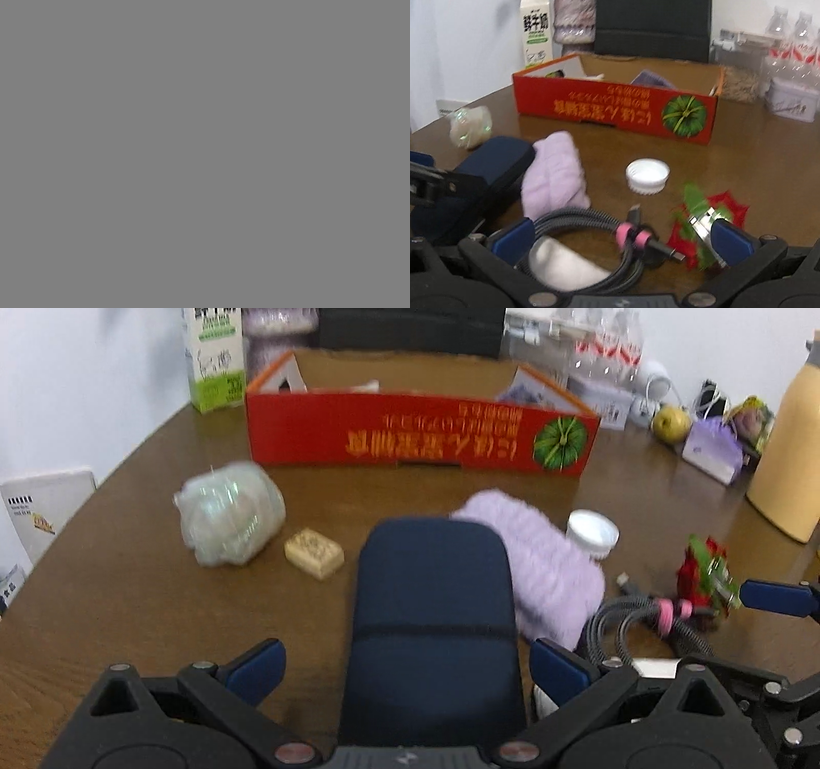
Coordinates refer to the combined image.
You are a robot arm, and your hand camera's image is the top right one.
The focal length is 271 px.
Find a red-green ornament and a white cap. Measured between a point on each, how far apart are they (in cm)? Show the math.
Red-green ornament: at (695, 201), depth ≈ 18.4 cm
White cap: at (647, 176), depth ≈ 25.6 cm
Gap in the image plane ≈ 3.1 cm
Depth gap = 25.6 − 18.4 = 7.2 cm
Total distance = √(gap in the image plane² + depth gap²) = √(3.1² + 7.2²) = 7.8 cm
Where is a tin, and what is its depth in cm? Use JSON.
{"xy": [792, 103], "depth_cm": 44.7}
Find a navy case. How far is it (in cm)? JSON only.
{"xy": [492, 163], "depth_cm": 22.4}
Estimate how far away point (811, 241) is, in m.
0.193
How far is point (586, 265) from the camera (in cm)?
17.1
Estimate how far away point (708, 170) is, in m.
0.295
